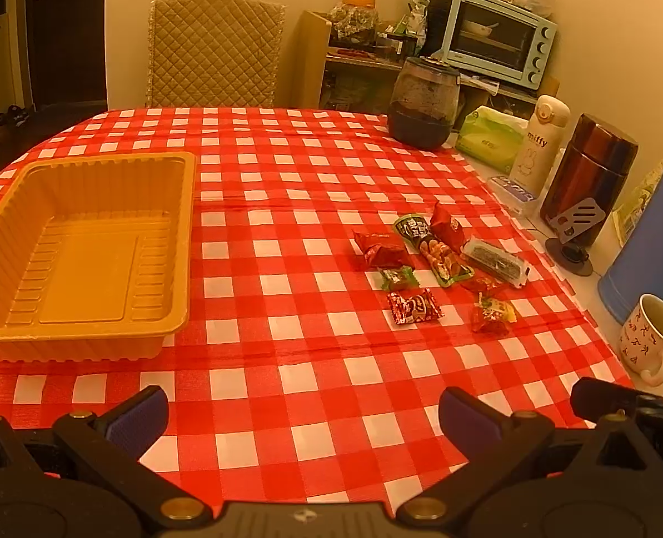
(1) Estimate the true distance between pixel <253, 100> and pixel <550, 391>. I need it in mm. Answer in JSON.
Solution: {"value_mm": 1252}
(2) Farther one, pixel <243, 99> or pixel <113, 246>? Answer in JSON.
Solution: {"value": "pixel <243, 99>"}
(3) How far is pixel <82, 364> from pixel <113, 246>, in mm? Answer in JSON.
Solution: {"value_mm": 156}
(4) Okay, pixel <82, 364> versus pixel <253, 100>: which one's closer to the camera? Answer in JSON.
Solution: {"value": "pixel <82, 364>"}
(5) Give me the depth of pixel <550, 391>. I need it in mm. Answer in JSON.
Solution: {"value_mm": 355}
